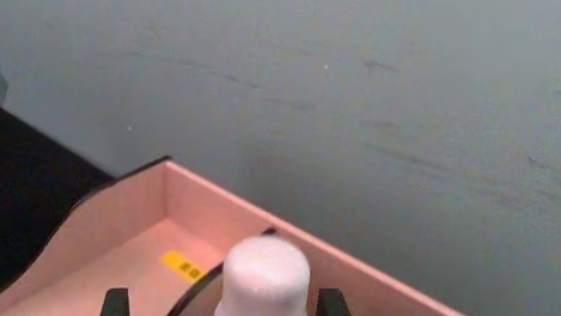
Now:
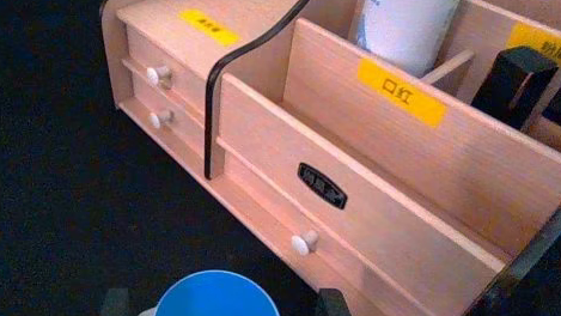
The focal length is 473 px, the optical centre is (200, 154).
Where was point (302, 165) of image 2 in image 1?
out of view
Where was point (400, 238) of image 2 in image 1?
out of view
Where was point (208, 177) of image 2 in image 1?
out of view
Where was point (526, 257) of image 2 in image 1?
out of view
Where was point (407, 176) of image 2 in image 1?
out of view
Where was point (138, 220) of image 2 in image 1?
out of view
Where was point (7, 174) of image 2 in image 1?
out of view
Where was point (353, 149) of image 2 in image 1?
out of view
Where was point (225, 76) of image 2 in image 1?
out of view
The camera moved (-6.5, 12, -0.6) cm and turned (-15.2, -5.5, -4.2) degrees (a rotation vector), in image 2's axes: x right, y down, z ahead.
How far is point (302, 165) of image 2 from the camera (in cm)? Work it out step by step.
Same point in image 1: out of view, so can't triangulate
Estimated depth ≈ 23.8 cm
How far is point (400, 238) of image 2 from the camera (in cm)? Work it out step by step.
Same point in image 1: out of view, so can't triangulate
Estimated depth ≈ 20.7 cm
